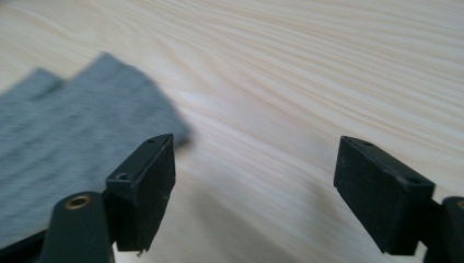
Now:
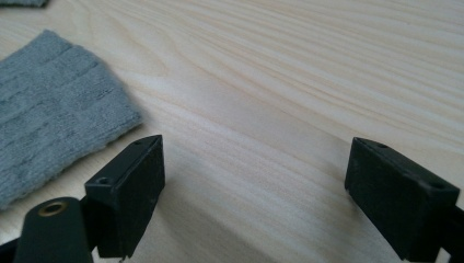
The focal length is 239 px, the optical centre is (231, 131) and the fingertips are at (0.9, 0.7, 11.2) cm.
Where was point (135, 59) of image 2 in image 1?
[179, 78]
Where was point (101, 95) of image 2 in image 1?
[152, 111]
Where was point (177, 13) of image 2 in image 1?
[215, 34]
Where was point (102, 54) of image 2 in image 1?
[150, 73]
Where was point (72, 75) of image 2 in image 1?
[128, 92]
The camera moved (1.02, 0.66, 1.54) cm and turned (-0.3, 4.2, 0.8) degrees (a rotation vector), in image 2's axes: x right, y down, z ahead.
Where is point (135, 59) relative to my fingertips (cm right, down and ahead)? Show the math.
Match in image 1: (179, 78)
Lens distortion: small
Corrected for the turn = (179, 78) rotated by (0.3, -4.2, -0.8) degrees = (159, 77)
Shift in x = 159 - 135 = 24 px
Pixels from centre = 159 - 231 = -72 px
Depth = (focal length * move right - pixels from centre * move ahead) / shift = (239 * 1.02 - (-72) * 1.54) / 24 = (243.78 - (-110.88)) / 24 = 354.66 / 24 = 14.8 cm
Right of the camera = (x - centre x) * depth / focal length = (135 - 231) * 14.8 / 239 = -5.9 cm
Down from the camera = (y - centre y) * depth / focal length = (59 - 131) * 14.8 / 239 = -4.5 cm
Offset = (right, down, depth) - fingertips = (-5.9, -4.5, 14.8) - (0.9, 0.7, 11.2) = (-6.8, -5.2, 3.6) cm
Between the fingers? no
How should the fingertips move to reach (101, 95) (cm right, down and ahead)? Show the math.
Match in image 1: (152, 111)
Lens distortion: small
Corrected for the turn = (152, 111) rotated by (0.3, -4.2, -0.8) degrees = (132, 110)
Shift in x = 132 - 101 = 31 px
Pixels from centre = 132 - 231 = -99 px
Depth = (focal length * move right - pixels from centre * move ahead) / shift = (239 * 1.02 - (-99) * 1.54) / 31 = (243.78 - (-152.46)) / 31 = 396.24 / 31 = 12.8 cm
Right of the camera = (x - centre x) * depth / focal length = (101 - 231) * 12.8 / 239 = -7.0 cm
Down from the camera = (y - centre y) * depth / focal length = (95 - 131) * 12.8 / 239 = -1.9 cm
Offset = (right, down, depth) - fingertips = (-7.0, -1.9, 12.8) - (0.9, 0.7, 11.2) = (-7.9, -2.6, 1.6) cm
Between the fingers? no
